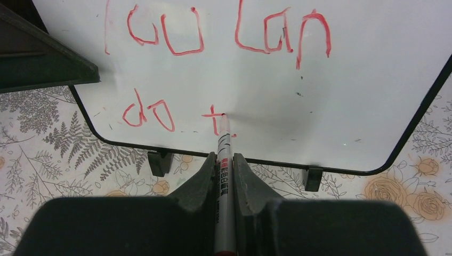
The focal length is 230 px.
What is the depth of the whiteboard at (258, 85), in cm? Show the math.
True size ≈ 28.3 cm
Edges: (77, 85), (432, 85)
Size in pixels = 432 − 77 = 355 px
Distance = focal length × true size / size in pixels = 230 × 28.3 / 355 = 18.3 cm
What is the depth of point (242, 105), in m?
0.192
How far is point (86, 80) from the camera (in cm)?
17.6
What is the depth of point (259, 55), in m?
0.163
